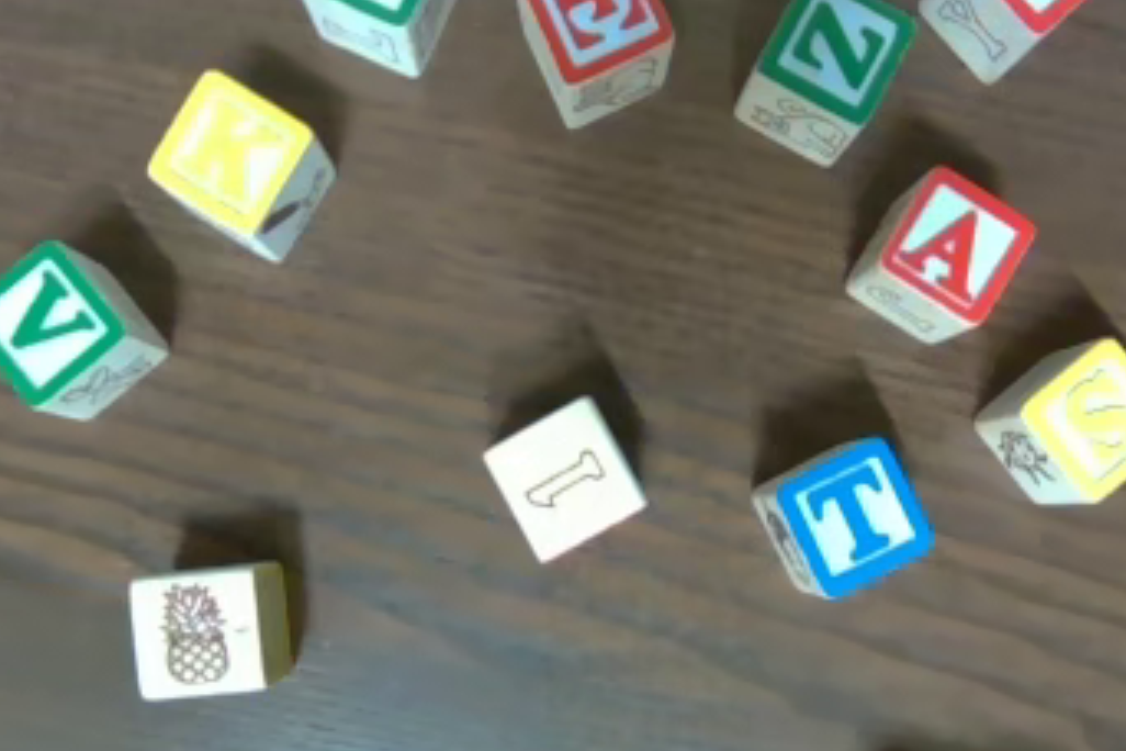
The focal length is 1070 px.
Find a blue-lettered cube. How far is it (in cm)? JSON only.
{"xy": [844, 518], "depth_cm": 25.7}
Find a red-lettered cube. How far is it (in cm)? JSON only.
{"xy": [953, 242], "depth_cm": 25.6}
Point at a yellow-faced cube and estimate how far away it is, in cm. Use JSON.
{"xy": [1078, 426], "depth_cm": 25.7}
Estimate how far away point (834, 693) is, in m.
0.289
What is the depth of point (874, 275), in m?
0.264
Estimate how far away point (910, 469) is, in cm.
28.7
